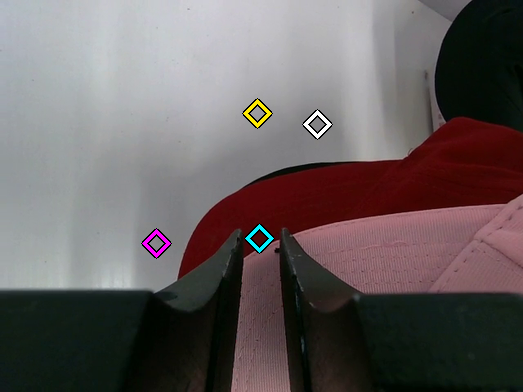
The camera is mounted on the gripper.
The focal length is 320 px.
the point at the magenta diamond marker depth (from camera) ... 23.5 cm
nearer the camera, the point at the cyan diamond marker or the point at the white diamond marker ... the point at the cyan diamond marker
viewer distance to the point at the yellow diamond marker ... 28.3 cm
